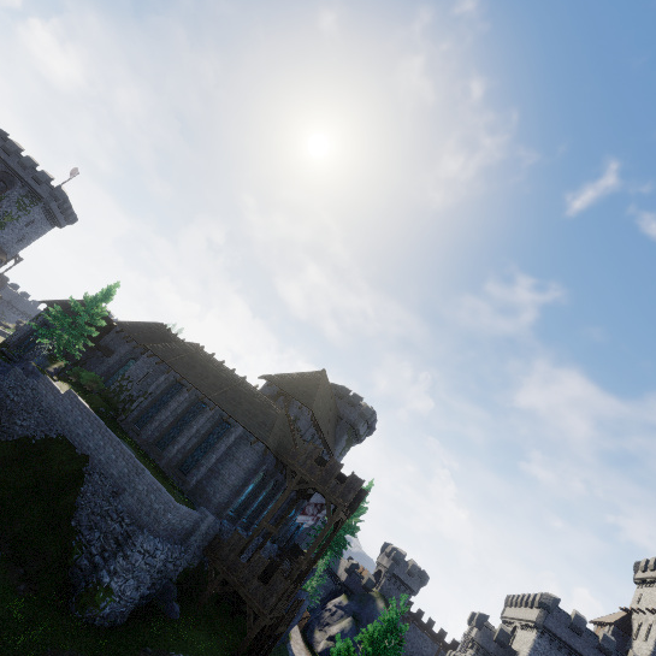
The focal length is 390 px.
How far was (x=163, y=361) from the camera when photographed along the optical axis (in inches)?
1311

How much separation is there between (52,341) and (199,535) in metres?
21.1

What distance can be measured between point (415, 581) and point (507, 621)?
14.2m

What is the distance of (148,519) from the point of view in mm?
21404

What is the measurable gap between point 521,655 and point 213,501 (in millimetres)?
45132

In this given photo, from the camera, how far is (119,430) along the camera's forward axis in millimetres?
29441

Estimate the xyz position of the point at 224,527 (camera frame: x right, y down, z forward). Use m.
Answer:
(-7.72, 15.01, 27.97)

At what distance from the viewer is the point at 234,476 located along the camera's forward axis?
26843 millimetres

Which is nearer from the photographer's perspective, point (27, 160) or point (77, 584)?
point (77, 584)

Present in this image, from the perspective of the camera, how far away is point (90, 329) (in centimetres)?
3428

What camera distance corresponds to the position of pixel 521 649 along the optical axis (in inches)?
1795

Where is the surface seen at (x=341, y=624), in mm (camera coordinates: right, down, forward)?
(1828, 41641, 52121)

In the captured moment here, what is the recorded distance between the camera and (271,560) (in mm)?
27796

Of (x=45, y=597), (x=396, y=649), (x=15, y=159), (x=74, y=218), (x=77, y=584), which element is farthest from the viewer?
(x=74, y=218)

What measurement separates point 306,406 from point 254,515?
11.0 metres

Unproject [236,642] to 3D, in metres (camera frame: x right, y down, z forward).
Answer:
(-6.12, 21.09, 24.76)

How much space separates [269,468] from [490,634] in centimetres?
4252

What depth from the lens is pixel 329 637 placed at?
166 feet

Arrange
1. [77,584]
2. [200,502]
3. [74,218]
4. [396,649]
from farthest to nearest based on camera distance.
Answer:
[74,218] → [200,502] → [77,584] → [396,649]

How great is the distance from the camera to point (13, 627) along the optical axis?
15.5 metres

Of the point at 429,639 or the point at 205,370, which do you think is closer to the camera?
the point at 205,370

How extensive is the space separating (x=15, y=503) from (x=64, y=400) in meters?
7.97
